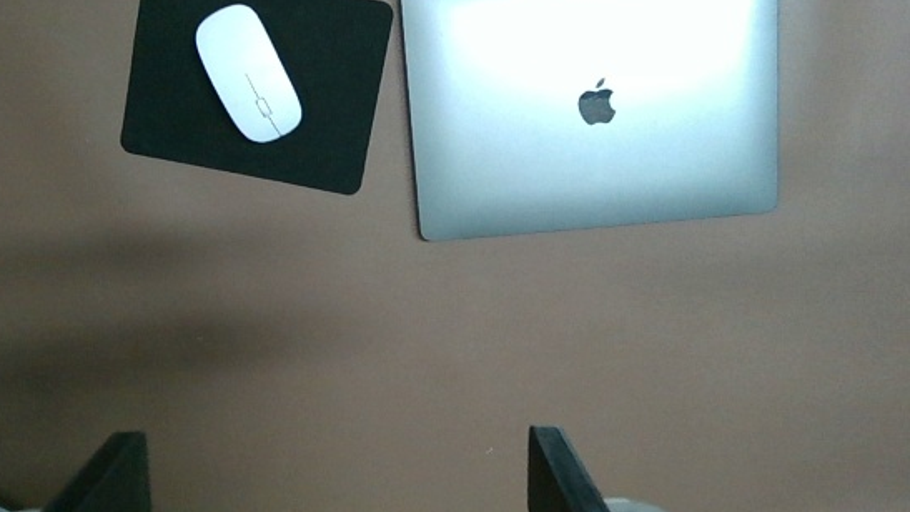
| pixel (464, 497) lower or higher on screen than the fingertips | Lower. |
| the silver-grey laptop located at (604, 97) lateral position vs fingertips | Right 19 centimetres. |
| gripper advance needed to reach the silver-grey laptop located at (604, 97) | 38 centimetres. |
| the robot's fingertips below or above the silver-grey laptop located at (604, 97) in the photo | Below. |
